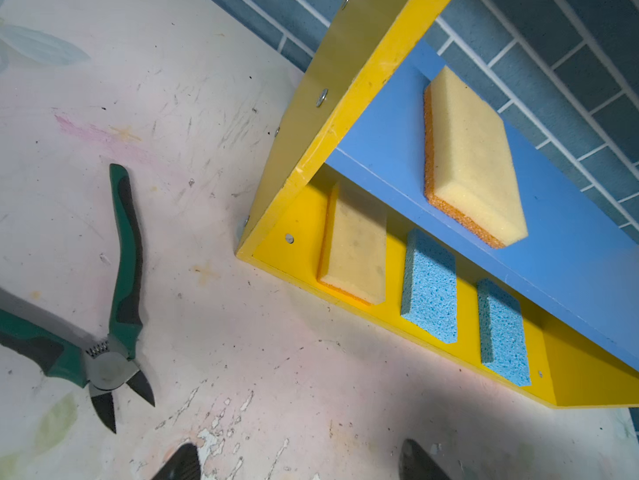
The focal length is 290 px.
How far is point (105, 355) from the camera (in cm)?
19.0
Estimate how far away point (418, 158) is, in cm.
19.8
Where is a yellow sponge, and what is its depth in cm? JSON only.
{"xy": [470, 173], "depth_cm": 17.7}
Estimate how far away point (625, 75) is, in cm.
36.7
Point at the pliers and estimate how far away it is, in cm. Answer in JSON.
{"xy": [100, 365], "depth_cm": 18.7}
